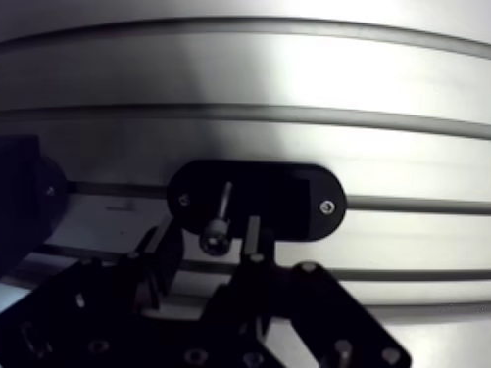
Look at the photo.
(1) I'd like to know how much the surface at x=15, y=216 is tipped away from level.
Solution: 89°
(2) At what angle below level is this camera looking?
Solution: 71°
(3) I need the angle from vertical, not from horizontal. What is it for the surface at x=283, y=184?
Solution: 74°
